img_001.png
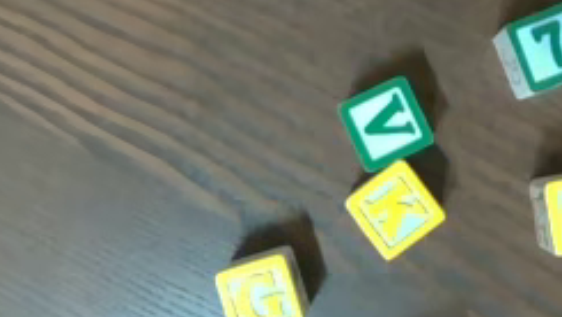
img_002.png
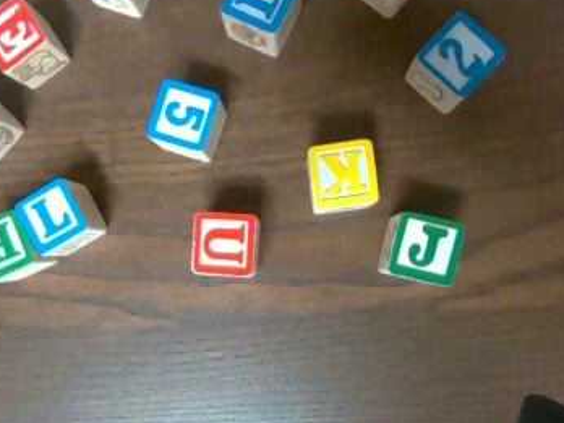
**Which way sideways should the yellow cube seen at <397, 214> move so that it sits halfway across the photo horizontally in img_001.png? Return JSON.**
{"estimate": "left"}

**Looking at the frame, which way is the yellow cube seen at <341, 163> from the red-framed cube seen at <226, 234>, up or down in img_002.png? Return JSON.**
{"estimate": "up"}

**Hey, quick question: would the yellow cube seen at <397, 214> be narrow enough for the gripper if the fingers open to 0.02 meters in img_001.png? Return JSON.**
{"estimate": false}

